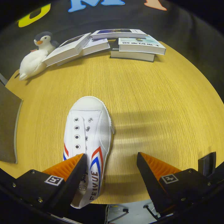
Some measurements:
In terms of distance to the camera, which is greater: the spot at 122,76 or the white canvas shoe located at 88,136? Reply in plain English.
The spot at 122,76 is the farther one.
So how much further back is the wooden table located at 158,102 than the spot at 147,150, then? A rough figure will do. Reply in plain English.
About 5 cm.
Less than 10 cm between the lens and the plush penguin located at 35,57? Write 1 for yes and 0 for no.
0
The spot at 84,117 and the spot at 41,58: which is further from the camera? Reply in plain English.
I think the spot at 41,58.
Compare the depth of the spot at 51,75 and the spot at 166,138; which is closer to the camera? Reply in plain English.
The spot at 166,138.
Estimate the true distance between the white canvas shoe located at 88,136 and the spot at 41,58. A rough figure will do. Reply in plain English.
Around 44 cm.
Distance from the plush penguin located at 35,57 to the spot at 147,150? A rough figure will do. Reply in plain English.
Approximately 56 cm.
